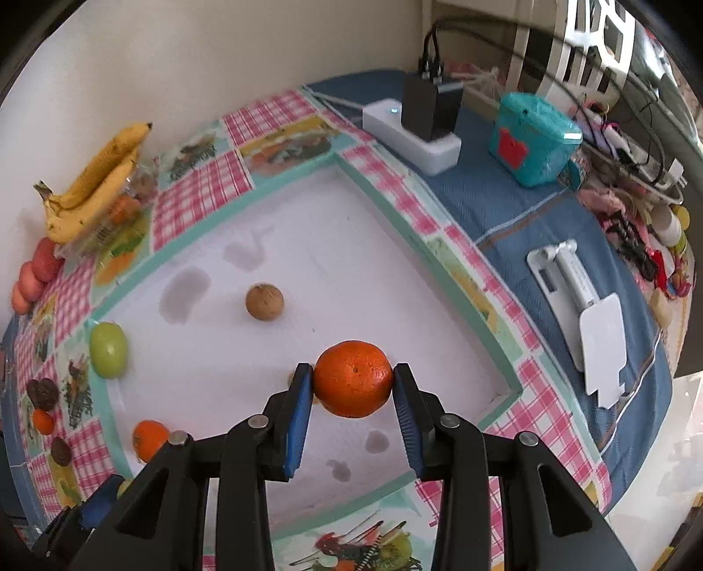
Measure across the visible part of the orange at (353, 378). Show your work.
Physical span ≈ 3.4 cm
Edges: (353, 340), (353, 418)
Span in the image = 418 - 340 = 78 px
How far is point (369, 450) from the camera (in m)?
0.151
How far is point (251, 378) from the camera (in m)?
0.171
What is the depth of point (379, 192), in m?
0.184
